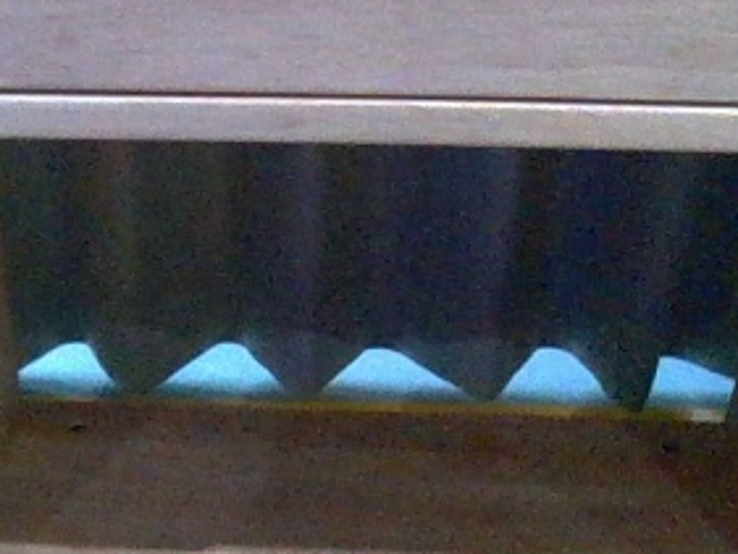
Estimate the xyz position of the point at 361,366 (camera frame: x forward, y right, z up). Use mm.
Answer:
(877, -8, -75)

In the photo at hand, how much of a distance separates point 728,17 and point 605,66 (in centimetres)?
4.4

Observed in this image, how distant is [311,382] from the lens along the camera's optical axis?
854 millimetres

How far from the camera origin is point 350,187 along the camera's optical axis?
2.604 feet

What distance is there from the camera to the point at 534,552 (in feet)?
2.378

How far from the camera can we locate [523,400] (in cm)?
90.4

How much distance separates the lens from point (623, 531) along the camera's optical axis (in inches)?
29.71

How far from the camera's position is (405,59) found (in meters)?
0.395

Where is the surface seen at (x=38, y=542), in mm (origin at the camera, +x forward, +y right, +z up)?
(689, -227, -182)

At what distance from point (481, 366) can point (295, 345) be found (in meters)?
0.151

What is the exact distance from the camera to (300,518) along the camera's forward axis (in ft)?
2.429

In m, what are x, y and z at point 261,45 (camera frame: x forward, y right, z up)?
(0.391, -0.040, 0.085)

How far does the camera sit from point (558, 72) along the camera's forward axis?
0.400m

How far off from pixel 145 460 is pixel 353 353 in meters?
0.187

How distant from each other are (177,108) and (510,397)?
55.3cm

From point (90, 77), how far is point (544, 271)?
1.633ft

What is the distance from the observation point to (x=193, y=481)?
0.771 metres

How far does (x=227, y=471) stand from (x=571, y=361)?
0.305m
